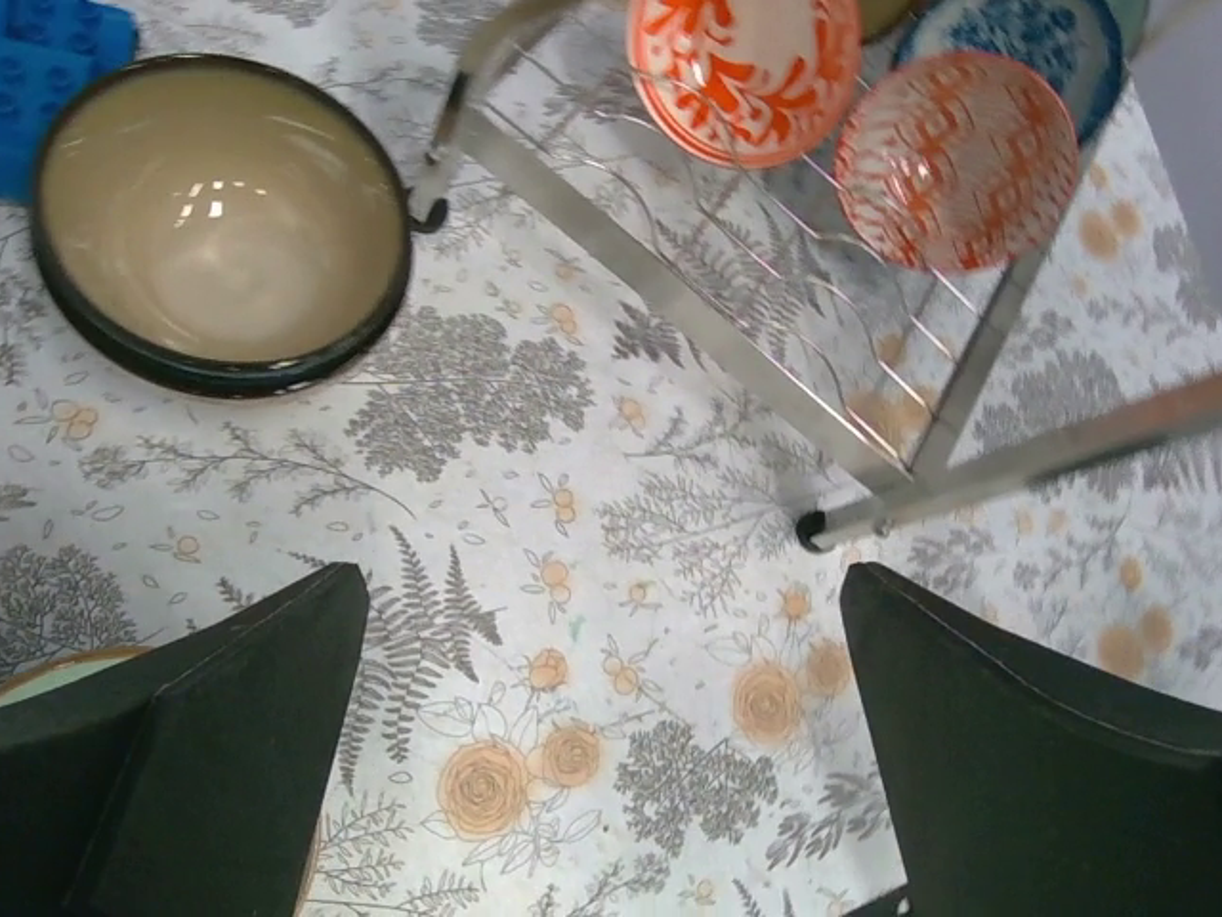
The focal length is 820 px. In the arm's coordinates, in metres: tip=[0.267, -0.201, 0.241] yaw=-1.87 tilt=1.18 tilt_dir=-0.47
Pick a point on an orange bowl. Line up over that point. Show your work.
Orange bowl: at (743, 65)
Going straight down, the gripper lands at: (411, 642)
Gap right in the image ≈ 0.142 m
Gap up in the image ≈ 0.298 m
Image right, in the arm's axes = (cos(yaw), sin(yaw)) = (cos(-1.87), sin(-1.87)) = (-0.295, -0.956)
Image up, in the arm's axes = (-sin(yaw), cos(yaw)) = (0.956, -0.295)
Move = gap right * image right + gap up * image up = 0.142 * (-0.295, -0.956) + 0.298 * (0.956, -0.295) = (0.243, -0.224) m
Goal = tip + move = (0.267, -0.201) + (0.243, -0.224) = (0.510, -0.425) m
Length of the move = sqrt(0.243^2 + (-0.224)^2) = 0.330 m
Lined up before the move (within 0.02 m)? 0.330 >= 0.02, so no
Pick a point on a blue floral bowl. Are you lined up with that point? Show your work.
Blue floral bowl: at (1058, 37)
Going straight down, the gripper lands at: (411, 642)
Gap right in the image ≈ 0.299 m
Gap up in the image ≈ 0.317 m
Image right, in the arm's axes = (cos(yaw), sin(yaw)) = (cos(-1.87), sin(-1.87)) = (-0.295, -0.956)
Image up, in the arm's axes = (-sin(yaw), cos(yaw)) = (0.956, -0.295)
Move = gap right * image right + gap up * image up = 0.299 * (-0.295, -0.956) + 0.317 * (0.956, -0.295) = (0.215, -0.379) m
Goal = tip + move = (0.267, -0.201) + (0.215, -0.379) = (0.482, -0.580) m
Length of the move = sqrt(0.215^2 + (-0.379)^2) = 0.436 m
Lined up (within 0.02 m)? 0.436 >= 0.02, so no
